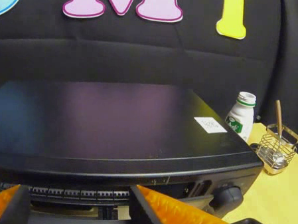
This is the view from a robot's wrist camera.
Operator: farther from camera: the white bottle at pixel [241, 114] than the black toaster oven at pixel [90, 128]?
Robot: yes
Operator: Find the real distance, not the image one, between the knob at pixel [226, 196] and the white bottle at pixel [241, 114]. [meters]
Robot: 0.251
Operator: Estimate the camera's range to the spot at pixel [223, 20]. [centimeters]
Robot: 70.1
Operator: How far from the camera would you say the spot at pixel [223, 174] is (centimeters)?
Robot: 18.7
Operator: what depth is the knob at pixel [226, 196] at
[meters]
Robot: 0.197
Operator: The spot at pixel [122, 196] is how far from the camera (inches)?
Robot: 6.6
